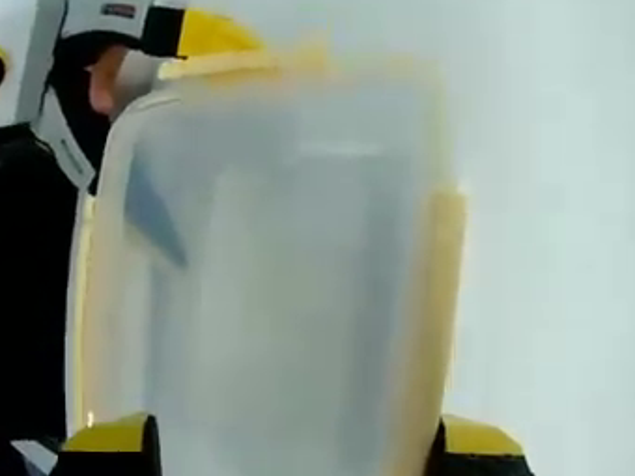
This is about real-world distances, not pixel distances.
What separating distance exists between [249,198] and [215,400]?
113 millimetres

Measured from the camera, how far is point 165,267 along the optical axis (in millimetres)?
226

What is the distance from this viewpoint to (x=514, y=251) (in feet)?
0.512

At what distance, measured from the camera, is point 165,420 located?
0.693ft

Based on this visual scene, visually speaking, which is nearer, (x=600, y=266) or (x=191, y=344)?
(x=600, y=266)

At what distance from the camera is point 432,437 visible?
9.4 cm

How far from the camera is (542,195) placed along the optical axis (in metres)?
0.154

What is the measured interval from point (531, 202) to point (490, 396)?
86mm

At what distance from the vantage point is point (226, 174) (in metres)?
0.217

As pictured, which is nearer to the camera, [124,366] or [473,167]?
[473,167]

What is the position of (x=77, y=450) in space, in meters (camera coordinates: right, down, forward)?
(-0.057, 0.051, 0.072)

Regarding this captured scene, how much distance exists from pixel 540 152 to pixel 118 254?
19.1 cm

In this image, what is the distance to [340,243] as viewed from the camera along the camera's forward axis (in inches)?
7.34

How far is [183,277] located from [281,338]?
7.1cm

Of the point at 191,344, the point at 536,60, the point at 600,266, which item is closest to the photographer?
the point at 600,266

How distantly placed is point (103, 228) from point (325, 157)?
111mm

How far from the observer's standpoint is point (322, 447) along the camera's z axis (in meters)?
0.174

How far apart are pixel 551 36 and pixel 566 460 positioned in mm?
202

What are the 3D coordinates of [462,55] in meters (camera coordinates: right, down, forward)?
(0.074, -0.092, 0.175)

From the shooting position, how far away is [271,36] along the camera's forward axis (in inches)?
8.67

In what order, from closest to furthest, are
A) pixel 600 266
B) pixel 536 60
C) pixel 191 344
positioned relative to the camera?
pixel 600 266 < pixel 536 60 < pixel 191 344

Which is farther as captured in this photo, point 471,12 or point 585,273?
point 471,12

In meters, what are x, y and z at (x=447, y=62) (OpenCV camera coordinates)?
(0.067, -0.088, 0.178)
